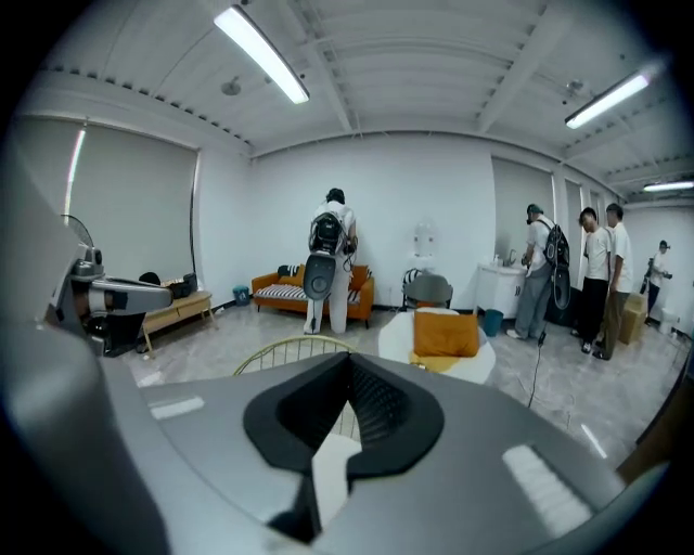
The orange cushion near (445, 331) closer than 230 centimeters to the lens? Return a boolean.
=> True
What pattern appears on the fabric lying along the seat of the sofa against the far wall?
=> Black and white stripes
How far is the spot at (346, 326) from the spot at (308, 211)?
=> Approximately 191 centimeters
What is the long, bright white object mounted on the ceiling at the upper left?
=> It is a tube-style ceiling light.
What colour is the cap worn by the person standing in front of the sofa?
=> Black
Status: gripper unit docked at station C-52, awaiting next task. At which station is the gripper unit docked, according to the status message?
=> Station C-52
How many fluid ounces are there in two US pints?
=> There are 32 US fluid ounces in two US pints.
